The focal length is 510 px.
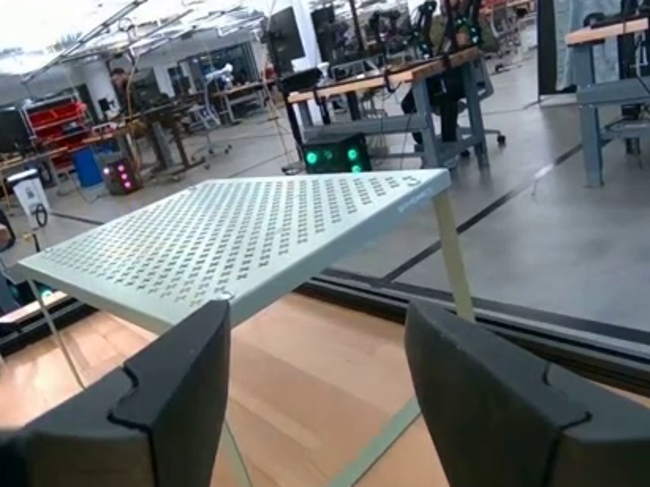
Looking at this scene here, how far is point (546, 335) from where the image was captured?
402 mm

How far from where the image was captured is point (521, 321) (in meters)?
0.425

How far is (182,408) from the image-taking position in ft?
0.220

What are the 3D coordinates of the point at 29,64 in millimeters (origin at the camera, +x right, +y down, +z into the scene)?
(-2459, -1494, 4008)

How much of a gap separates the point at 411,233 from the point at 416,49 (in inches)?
52.32

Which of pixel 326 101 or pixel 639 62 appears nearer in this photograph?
pixel 639 62

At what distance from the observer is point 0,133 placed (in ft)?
13.672

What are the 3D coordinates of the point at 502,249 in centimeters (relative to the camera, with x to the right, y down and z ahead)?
(84.1, 2.6, 255.1)

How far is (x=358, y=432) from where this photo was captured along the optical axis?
37.0 centimetres

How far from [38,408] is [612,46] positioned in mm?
3281

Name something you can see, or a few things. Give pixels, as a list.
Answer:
- pale green mesh riser (231, 231)

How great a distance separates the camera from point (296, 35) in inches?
148.12

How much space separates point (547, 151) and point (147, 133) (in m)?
3.338

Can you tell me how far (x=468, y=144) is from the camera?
11.962ft

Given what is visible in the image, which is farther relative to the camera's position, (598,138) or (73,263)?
(598,138)

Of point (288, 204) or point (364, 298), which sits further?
point (364, 298)

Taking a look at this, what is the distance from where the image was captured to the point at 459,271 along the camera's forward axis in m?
0.402

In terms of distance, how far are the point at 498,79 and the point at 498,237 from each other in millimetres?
3711
